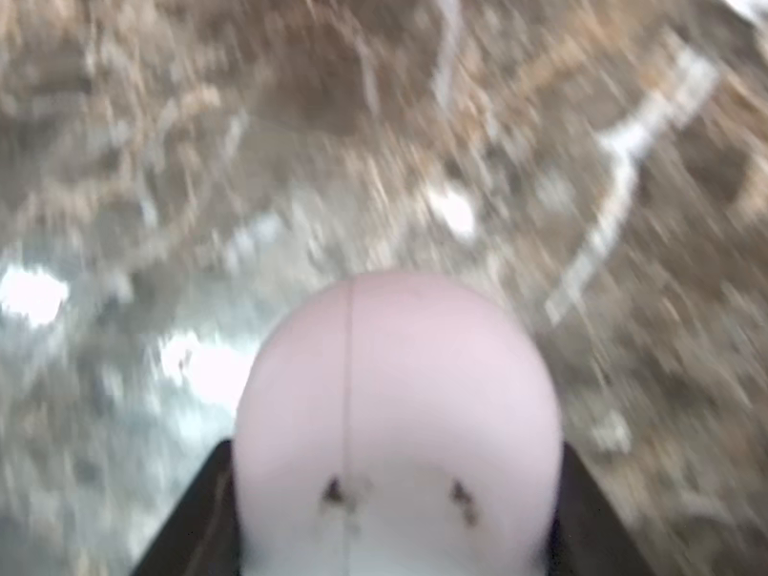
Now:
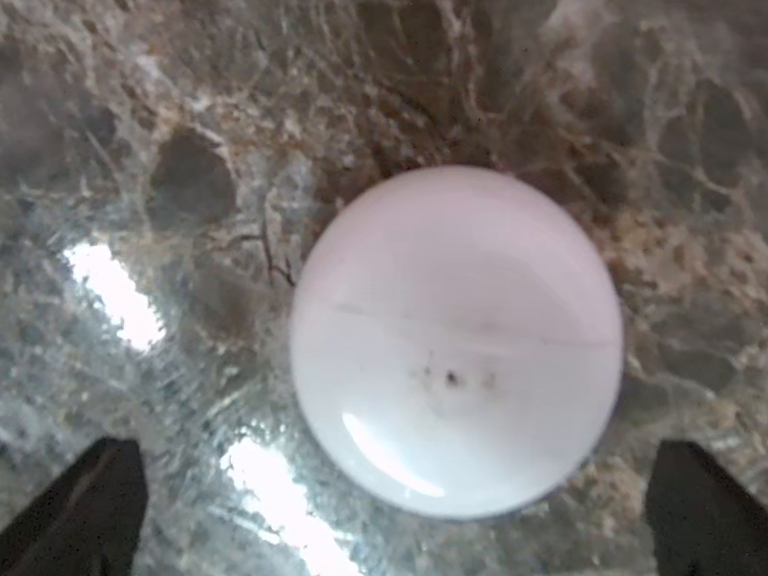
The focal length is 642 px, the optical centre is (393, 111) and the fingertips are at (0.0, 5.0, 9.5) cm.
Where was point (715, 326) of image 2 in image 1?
[53, 44]
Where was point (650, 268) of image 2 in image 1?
out of view
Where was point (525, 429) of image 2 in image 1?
out of view
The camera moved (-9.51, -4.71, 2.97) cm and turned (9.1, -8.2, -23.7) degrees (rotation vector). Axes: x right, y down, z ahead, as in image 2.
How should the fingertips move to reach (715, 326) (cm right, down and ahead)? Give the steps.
Same point in image 1: (53, 44)
Lens distortion: small
With the camera's turn undone = (53, 44) rotated by (-9.1, 8.2, 23.7) degrees = (196, 41)
Parallax in x = 196 - 715 = -519 px
Pixels from centre = 196 - 393 = -197 px
Depth = (focal length · move right - pixels from centre · move ahead) / parallax = (642 · (-9.51) - (-197) · 2.97) / (-519) = (-6105.42 - (-585.09)) / (-519) = -5520.33 / (-519) = 10.6 cm
Right of the camera ≈ 5.3 cm
Down from the camera ≈ 3.3 cm
Offset = (right, down, depth) - fingertips = (5.3, 3.3, 10.6) - (0.0, 5.0, 9.5) = (5.3, -1.7, 1.1) cm
If I closed now, would that point be between the fingertips? no
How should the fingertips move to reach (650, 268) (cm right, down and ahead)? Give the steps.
Same point in image 1: out of view, so can't triangulate
Estimated depth ≈ 10.5 cm
Right of the camera ≈ 4.2 cm
Down from the camera ≈ 2.4 cm
Offset = (right, down, depth) - fingertips = (4.2, 2.4, 10.5) - (0.0, 5.0, 9.5) = (4.2, -2.6, 1.0) cm
If I closed now, would that point be between the fingertips? no
